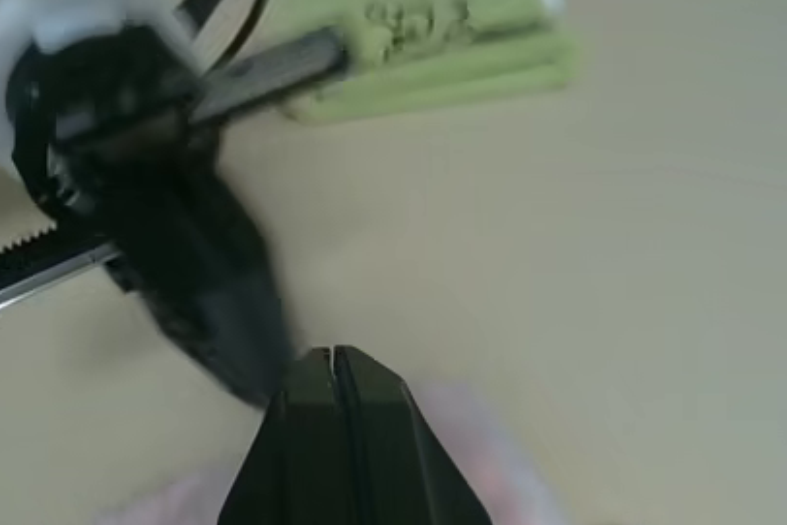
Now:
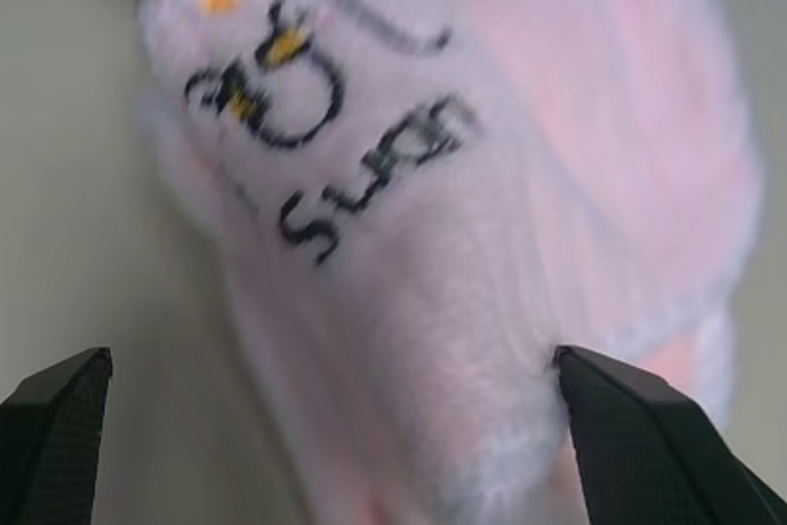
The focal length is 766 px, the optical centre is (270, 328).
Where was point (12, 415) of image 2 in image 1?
on the gripper
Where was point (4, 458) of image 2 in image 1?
on the gripper
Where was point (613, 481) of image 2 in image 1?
on the gripper
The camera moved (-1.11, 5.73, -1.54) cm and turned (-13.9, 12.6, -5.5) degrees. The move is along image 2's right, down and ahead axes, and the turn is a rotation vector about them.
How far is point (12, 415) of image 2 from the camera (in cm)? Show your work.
Match in image 1: it moves with the camera, so can't triangulate
Estimated depth ≈ 9.9 cm
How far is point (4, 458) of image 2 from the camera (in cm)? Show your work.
Match in image 1: it moves with the camera, so can't triangulate
Estimated depth ≈ 9.2 cm
